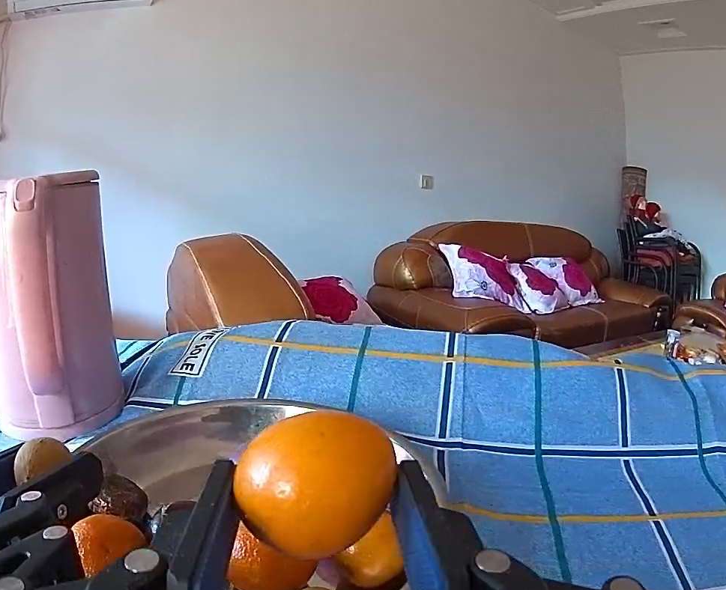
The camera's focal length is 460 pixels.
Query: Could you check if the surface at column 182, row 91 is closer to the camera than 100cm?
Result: no
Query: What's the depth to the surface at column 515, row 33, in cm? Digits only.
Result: 314.1
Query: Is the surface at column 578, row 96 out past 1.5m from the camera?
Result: yes
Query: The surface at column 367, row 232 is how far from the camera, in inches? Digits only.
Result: 110.0
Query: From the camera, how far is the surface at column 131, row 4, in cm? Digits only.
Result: 190.4
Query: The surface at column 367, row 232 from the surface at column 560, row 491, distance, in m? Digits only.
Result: 2.568
